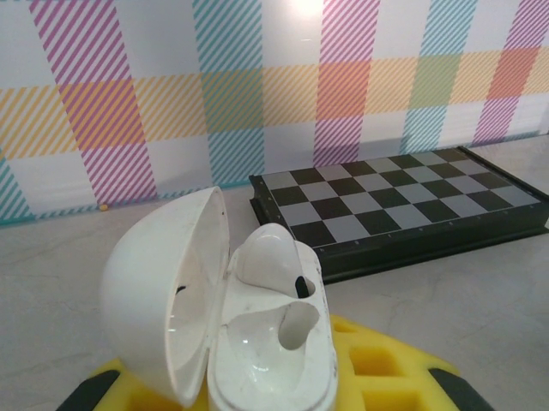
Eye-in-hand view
how far away is the white earbud seen at column 270, row 255 from the camera in this shot
A) 9.6 cm B) 13.6 cm C) 6.9 cm D) 4.9 cm
C)
how far away is the spot at column 127, row 31 from the camera in this shot
A) 40.4 cm B) 88.9 cm C) 18.4 cm
A)
how far away is the white charging case seen at column 256, row 360 from the camera in this shot
A) 5.6 cm B) 11.7 cm
A)
